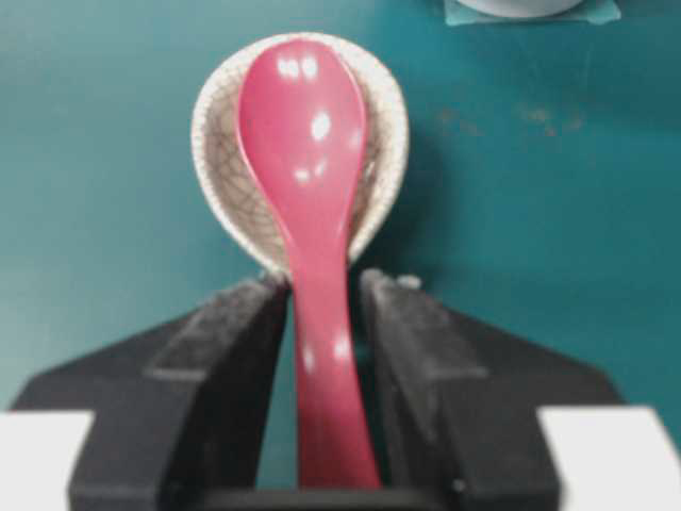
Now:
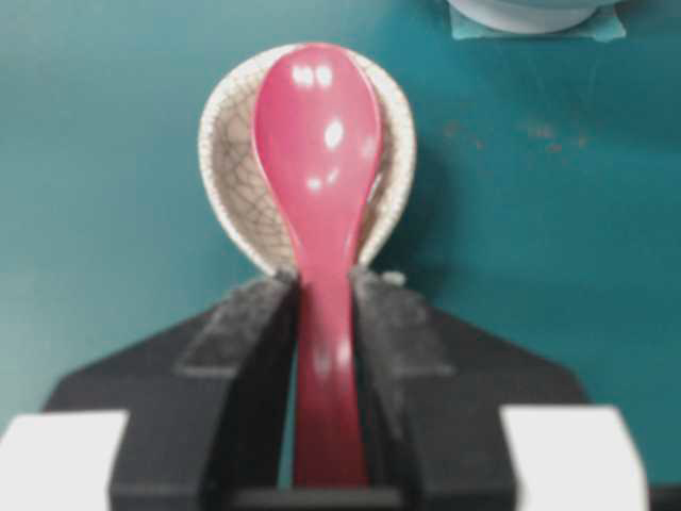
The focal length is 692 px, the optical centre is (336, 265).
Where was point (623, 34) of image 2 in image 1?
[617, 16]
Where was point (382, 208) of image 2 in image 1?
[375, 195]
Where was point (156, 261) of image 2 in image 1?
[153, 254]
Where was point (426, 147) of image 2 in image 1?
[419, 133]
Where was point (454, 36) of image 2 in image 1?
[448, 23]
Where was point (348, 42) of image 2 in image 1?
[341, 31]
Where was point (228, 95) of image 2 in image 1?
[220, 86]
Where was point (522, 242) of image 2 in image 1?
[519, 226]
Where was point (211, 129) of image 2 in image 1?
[203, 120]
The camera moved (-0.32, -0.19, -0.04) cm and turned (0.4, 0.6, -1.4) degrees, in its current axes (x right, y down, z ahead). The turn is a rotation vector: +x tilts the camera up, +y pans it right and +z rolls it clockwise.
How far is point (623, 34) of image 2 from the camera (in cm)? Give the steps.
Match in image 1: (617, 16)
Lens distortion: small
With the camera's turn undone = (617, 16) rotated by (-0.4, -0.6, 1.4) degrees = (614, 29)
Shift in x = 614 - 623 = -9 px, too small to triangulate
Estimated depth: about 26.5 cm
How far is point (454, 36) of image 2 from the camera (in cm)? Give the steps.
Match in image 1: (448, 23)
Lens distortion: small
With the camera's turn undone = (448, 23) rotated by (-0.4, -0.6, 1.4) degrees = (446, 32)
Shift in x = 446 - 454 = -8 px, too small to triangulate
Estimated depth: about 26.3 cm
